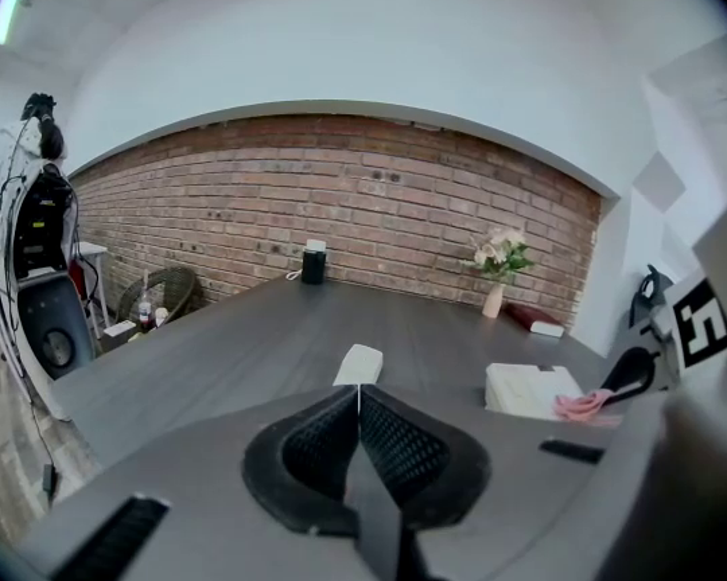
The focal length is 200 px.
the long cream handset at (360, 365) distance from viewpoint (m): 0.256
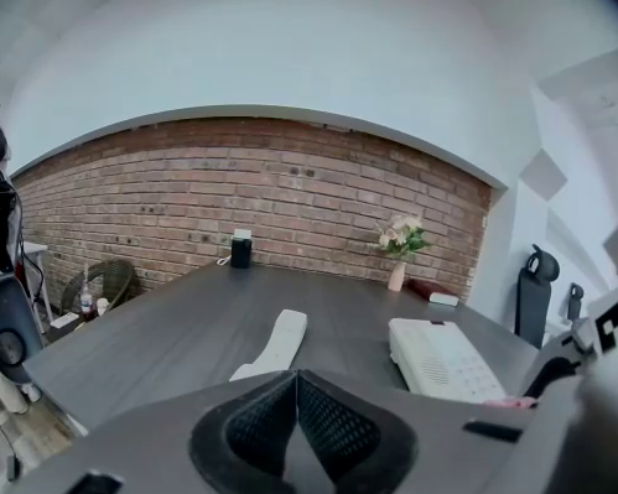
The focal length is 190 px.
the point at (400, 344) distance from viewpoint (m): 0.248
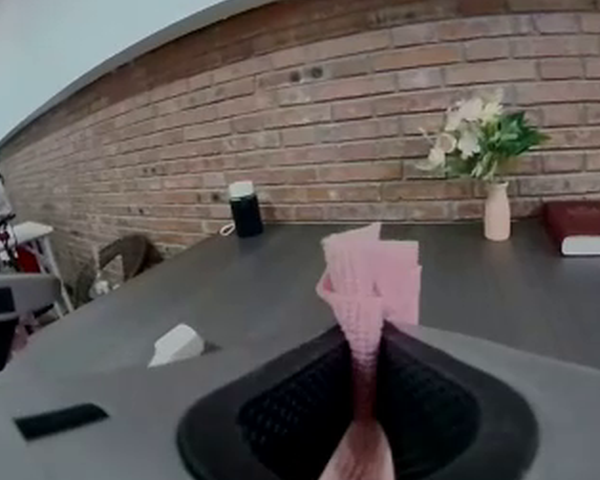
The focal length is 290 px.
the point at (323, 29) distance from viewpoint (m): 0.649
